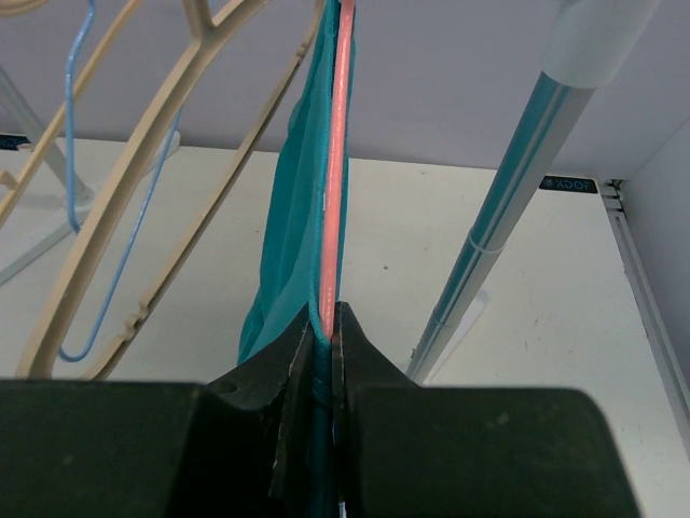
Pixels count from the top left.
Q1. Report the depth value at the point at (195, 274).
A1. 0.621 meters

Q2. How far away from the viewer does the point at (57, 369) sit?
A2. 0.541 meters

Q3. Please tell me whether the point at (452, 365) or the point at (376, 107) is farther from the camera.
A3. the point at (376, 107)

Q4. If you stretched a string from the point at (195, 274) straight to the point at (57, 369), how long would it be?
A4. 0.211 meters

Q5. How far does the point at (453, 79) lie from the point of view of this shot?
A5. 0.613 meters

